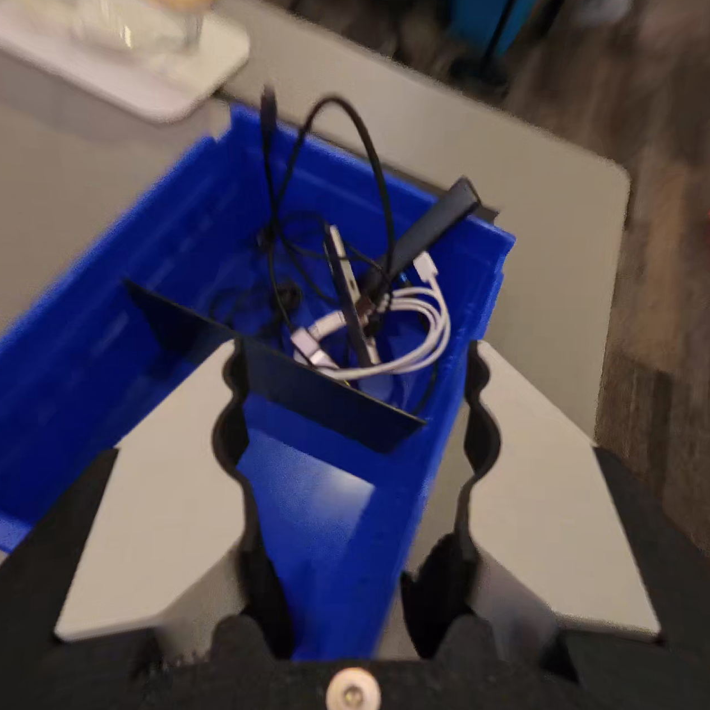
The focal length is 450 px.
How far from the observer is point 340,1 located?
1859 mm

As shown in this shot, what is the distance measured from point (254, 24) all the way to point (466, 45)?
1684 millimetres

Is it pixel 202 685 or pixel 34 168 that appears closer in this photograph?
pixel 202 685

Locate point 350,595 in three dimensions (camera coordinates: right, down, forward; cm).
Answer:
(-0.2, 13.4, 24.0)

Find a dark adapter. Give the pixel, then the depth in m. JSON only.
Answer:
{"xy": [434, 221], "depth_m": 0.307}

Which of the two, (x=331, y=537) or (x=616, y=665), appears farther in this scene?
(x=331, y=537)

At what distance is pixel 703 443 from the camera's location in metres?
1.176

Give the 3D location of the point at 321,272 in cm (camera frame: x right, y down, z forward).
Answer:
(-2.8, -6.8, 39.4)

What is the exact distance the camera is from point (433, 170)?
0.485 m

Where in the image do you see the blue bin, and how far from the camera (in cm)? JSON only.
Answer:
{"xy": [85, 344], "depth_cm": 26.3}

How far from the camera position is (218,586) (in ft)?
0.214

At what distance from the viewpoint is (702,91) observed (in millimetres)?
2052

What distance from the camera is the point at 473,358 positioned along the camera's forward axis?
0.123 meters

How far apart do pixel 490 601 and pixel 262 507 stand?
25.0 centimetres

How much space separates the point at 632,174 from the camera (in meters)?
1.685

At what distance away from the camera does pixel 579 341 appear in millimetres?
409

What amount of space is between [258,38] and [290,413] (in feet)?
1.474

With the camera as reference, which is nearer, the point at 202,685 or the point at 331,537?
the point at 202,685

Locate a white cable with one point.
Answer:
(411, 326)

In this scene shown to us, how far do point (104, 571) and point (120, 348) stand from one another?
25.6 cm
